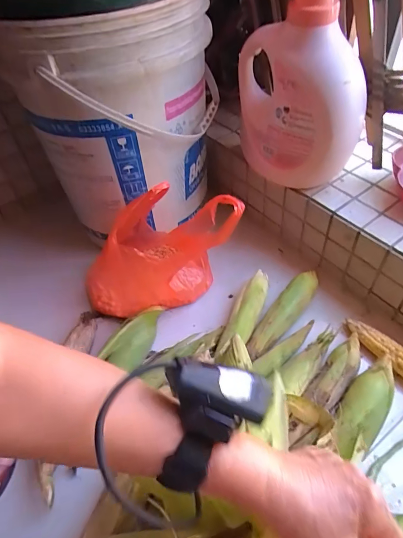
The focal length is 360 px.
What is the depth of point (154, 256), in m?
0.504
